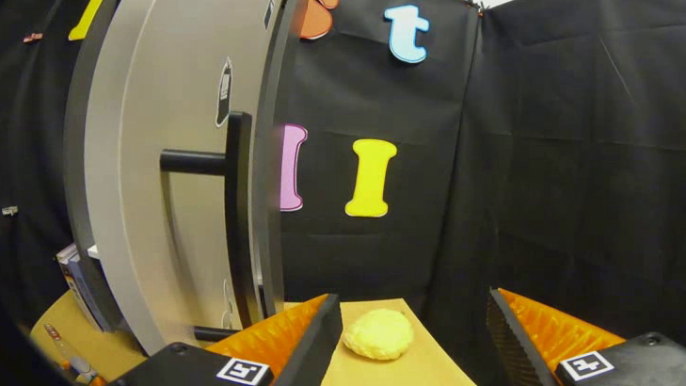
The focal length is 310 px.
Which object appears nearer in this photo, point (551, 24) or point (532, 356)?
point (532, 356)

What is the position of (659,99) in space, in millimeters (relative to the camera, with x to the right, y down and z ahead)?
(656, -207, 341)

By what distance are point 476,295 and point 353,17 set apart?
3.848ft

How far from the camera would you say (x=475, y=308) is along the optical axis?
3.050ft

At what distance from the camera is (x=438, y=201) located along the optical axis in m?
1.11

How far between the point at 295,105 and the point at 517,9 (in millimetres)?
847

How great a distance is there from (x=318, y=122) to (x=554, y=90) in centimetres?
72.7

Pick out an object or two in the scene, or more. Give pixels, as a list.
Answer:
- cabinet door [182,95]
- door handle [235,209]

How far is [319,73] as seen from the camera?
901 millimetres

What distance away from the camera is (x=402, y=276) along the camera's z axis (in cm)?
116.8

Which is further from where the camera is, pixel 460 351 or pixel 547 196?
pixel 460 351

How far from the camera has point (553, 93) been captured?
63.5 cm

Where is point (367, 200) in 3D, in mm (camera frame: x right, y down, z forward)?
(85, 28, 1055)

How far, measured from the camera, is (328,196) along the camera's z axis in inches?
40.18

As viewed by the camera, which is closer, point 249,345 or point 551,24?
point 249,345

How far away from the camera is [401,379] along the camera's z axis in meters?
0.55

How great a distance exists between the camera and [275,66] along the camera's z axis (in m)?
0.37

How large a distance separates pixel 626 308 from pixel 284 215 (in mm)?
1028
